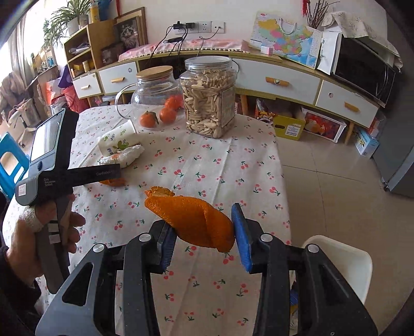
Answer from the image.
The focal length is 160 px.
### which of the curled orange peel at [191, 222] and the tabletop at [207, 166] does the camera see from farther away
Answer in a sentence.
The farther one is the tabletop.

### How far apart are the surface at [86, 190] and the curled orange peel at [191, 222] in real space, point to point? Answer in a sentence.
It comes to 25.9 centimeters.

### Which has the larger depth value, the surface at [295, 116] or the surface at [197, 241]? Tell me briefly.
Looks like the surface at [295, 116].

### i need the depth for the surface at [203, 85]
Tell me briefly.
Maybe 23.7 centimeters.

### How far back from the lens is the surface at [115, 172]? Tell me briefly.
Somewhere near 19.8 centimeters.

